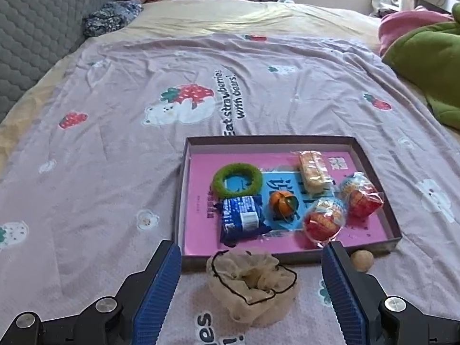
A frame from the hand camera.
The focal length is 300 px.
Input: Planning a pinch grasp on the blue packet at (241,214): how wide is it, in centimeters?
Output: I'd say 5.8 centimeters.
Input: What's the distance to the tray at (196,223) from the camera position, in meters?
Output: 0.396 meters, roughly.
